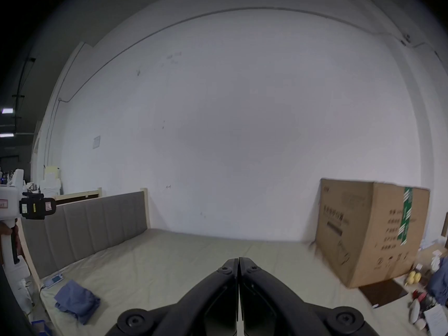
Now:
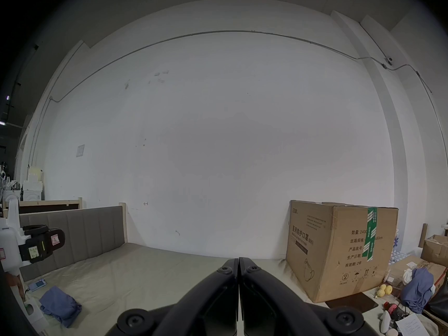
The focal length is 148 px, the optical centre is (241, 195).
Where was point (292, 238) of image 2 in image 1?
[323, 219]
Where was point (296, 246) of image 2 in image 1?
[328, 228]
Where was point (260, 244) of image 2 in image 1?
[289, 225]
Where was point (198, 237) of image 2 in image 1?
[224, 219]
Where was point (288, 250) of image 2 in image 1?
[319, 232]
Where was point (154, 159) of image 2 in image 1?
[175, 141]
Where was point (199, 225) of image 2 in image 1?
[225, 206]
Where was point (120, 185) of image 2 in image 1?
[141, 171]
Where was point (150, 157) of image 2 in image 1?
[170, 139]
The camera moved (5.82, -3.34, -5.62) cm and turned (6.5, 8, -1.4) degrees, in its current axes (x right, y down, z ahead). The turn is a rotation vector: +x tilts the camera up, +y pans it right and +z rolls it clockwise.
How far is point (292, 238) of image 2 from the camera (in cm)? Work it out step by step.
In image 1: (323, 219)
Lens distortion: too large to triangulate
Estimated depth ≈ 105.7 cm
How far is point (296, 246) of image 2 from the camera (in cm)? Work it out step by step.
In image 1: (328, 228)
Lens distortion: too large to triangulate
Estimated depth ≈ 93.6 cm
